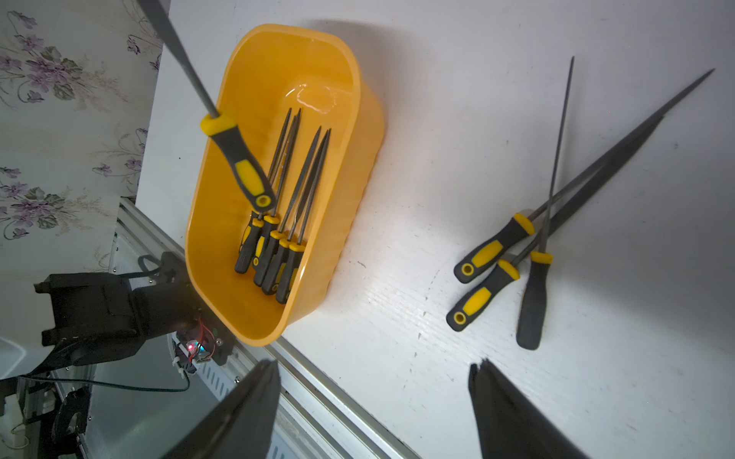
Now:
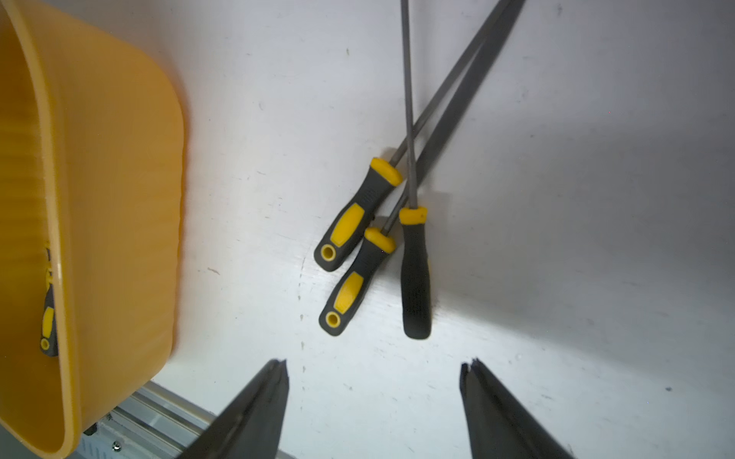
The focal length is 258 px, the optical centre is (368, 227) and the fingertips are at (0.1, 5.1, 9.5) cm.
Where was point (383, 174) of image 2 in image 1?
[522, 225]
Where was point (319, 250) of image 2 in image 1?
[459, 266]
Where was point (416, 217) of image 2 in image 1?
[545, 259]
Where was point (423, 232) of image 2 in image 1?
[547, 270]
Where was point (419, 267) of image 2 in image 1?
[539, 295]
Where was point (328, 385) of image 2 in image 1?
[433, 372]
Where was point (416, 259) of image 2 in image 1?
[537, 288]
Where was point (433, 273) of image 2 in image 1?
[549, 302]
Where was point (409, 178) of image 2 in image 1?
[543, 230]
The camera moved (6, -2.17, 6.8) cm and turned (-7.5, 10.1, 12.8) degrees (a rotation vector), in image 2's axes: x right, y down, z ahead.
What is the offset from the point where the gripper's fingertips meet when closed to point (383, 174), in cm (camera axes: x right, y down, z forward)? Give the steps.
In image 1: (522, 225)
Lens distortion: small
Without the rotation = (522, 225) rotated by (7.5, -10.1, -12.8) degrees = (460, 166)
Parallax in x = 460 - 383 = 77 px
Pixels from centre = 460 - 368 = 92 px
Depth = (focal length · move right - pixels from centre · move ahead) / parallax = (258 · 6 - 92 · 6.8) / 77 = (1548 - 625.6) / 77 = 922.4 / 77 = 12.0 cm
Right of the camera ≈ 0.7 cm
Down from the camera ≈ -2.3 cm
From the fingertips = (right, down, depth) - fingertips = (0.7, -2.3, 12.0) - (0.1, 5.1, 9.5) = (0.6, -7.4, 2.5) cm
Between the fingers? no
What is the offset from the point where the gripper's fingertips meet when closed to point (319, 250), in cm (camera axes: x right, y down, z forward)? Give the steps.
In image 1: (459, 266)
Lens distortion: small
Without the rotation = (459, 266) rotated by (7.5, -10.1, -12.8) degrees = (413, 216)
Parallax in x = 413 - 319 = 94 px
Pixels from centre = 413 - 368 = 45 px
Depth = (focal length · move right - pixels from centre · move ahead) / parallax = (258 · 6 - 45 · 6.8) / 94 = (1548 - 306) / 94 = 1242 / 94 = 13.2 cm
Right of the camera = (x - centre x) · depth / focal length = (319 - 368) · 13.2 / 258 = -2.5 cm
Down from the camera = (y - centre y) · depth / focal length = (250 - 227) · 13.2 / 258 = 1.2 cm
From the fingertips = (right, down, depth) - fingertips = (-2.5, 1.2, 13.2) - (0.1, 5.1, 9.5) = (-2.6, -3.9, 3.7) cm
Between the fingers? no
